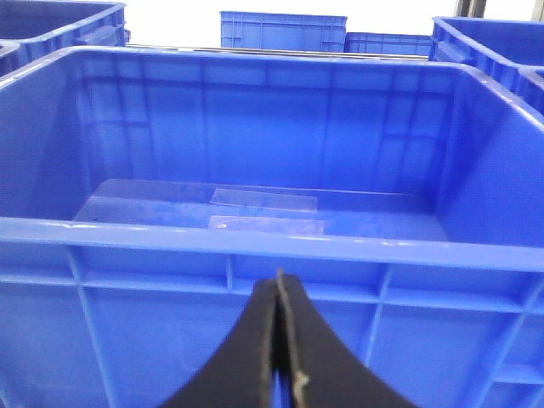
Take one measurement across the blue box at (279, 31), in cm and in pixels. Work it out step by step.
Real size ≈ 41.9 cm
Edges: (221, 29), (345, 34)
Size in the image = √((345 - 221)² + (34 - 29)²) = 124 px
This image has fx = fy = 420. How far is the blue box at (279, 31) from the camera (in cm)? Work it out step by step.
Depth = focal length × real size / size in the image = 420 × 41.9 / 124 = 141.9 cm
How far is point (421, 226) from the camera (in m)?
0.464
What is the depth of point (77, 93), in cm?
45.0
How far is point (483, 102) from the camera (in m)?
0.387
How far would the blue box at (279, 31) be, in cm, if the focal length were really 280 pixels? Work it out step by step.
Depth = focal length × real size / size in the image = 280 × 41.9 / 124 = 94.6 cm
